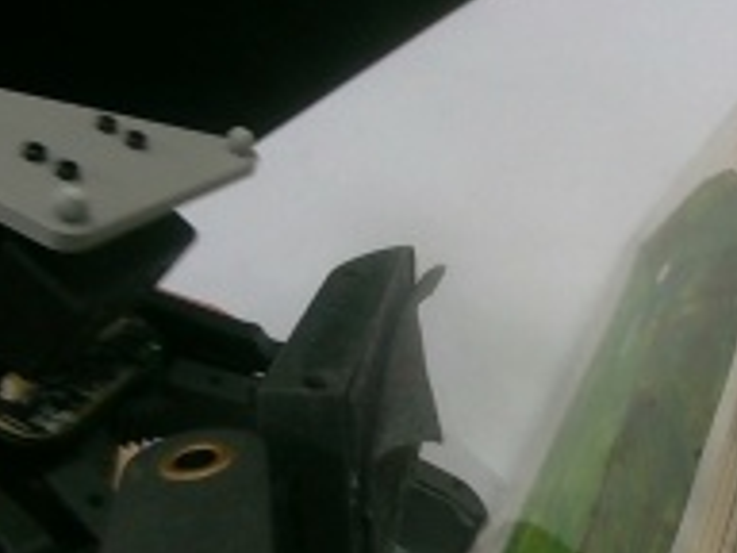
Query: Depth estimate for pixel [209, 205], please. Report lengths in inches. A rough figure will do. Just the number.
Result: 16
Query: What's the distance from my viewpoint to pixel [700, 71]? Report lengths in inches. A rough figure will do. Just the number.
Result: 13
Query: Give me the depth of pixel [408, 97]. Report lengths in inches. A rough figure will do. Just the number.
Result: 16
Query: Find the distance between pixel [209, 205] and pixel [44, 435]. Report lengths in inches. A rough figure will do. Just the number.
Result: 9
